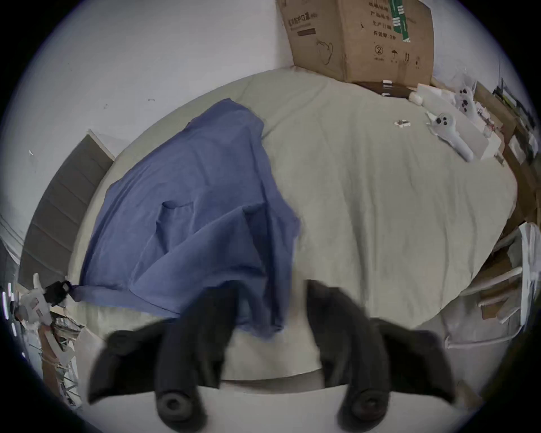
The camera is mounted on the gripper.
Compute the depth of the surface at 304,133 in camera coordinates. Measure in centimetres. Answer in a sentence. The surface at 304,133 appears at a camera distance of 25.0 centimetres.
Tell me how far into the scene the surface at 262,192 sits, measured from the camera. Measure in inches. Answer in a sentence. The range from the camera to the surface at 262,192 is 7.9 inches.
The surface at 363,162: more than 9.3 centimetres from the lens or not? Yes.
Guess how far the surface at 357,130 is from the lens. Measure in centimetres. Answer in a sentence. The camera sees the surface at 357,130 at a depth of 22.6 centimetres.
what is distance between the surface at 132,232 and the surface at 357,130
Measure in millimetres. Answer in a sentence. Going straight from the surface at 132,232 to the surface at 357,130 covers 456 millimetres.
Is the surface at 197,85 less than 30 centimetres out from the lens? No.
